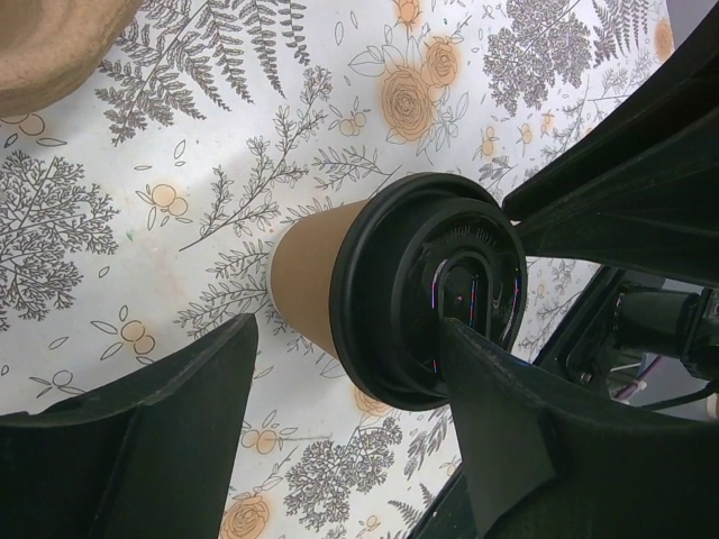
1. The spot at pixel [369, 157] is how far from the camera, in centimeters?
About 25.4 centimeters
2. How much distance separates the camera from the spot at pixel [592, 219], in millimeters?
About 160 millimeters
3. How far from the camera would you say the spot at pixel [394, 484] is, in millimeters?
About 289 millimeters
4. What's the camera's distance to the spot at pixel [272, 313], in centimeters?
About 22.9 centimeters
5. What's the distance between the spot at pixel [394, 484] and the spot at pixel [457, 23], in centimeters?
About 30.5 centimeters
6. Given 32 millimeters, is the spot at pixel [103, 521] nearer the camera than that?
No
